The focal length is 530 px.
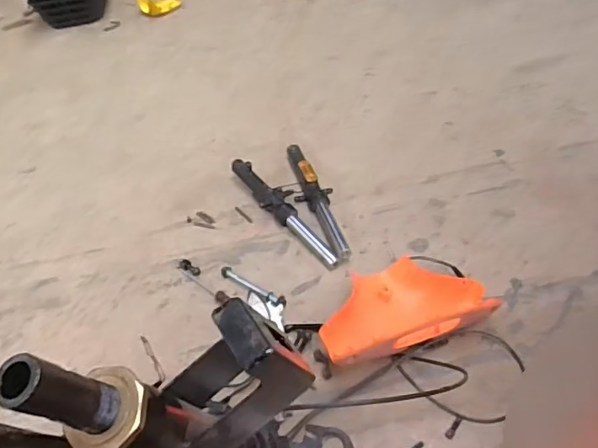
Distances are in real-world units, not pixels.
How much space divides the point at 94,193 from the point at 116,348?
0.449 meters

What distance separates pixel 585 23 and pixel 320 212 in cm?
110.9

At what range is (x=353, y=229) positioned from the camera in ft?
3.518

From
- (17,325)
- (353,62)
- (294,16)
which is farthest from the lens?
(294,16)

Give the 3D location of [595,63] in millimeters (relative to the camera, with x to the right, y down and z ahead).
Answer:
(824, -448, 1491)

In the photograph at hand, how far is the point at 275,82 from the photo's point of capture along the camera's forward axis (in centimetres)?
149.1

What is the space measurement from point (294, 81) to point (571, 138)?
71.9 centimetres

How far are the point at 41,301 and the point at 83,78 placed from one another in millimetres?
838

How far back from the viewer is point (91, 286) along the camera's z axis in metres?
1.053

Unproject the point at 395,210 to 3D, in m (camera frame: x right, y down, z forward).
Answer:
(0.201, -0.028, 1.112)

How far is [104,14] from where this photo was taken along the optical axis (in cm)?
189.3

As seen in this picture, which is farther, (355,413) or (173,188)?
(173,188)

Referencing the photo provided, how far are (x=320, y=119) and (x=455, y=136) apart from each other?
1.115 feet

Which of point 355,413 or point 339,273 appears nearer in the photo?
point 355,413

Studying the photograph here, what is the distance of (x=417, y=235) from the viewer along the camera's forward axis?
1.054 meters

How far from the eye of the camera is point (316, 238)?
3.458ft

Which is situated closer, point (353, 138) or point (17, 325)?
point (17, 325)

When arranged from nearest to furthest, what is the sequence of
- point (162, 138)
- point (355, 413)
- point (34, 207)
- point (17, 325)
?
point (355, 413)
point (17, 325)
point (34, 207)
point (162, 138)

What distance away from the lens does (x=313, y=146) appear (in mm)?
1284

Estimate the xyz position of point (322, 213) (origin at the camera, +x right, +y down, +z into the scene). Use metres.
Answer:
(0.047, -0.022, 1.085)

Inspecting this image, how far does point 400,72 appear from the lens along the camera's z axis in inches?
58.91

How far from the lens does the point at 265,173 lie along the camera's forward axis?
1217 mm

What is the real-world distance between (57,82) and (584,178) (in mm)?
1467
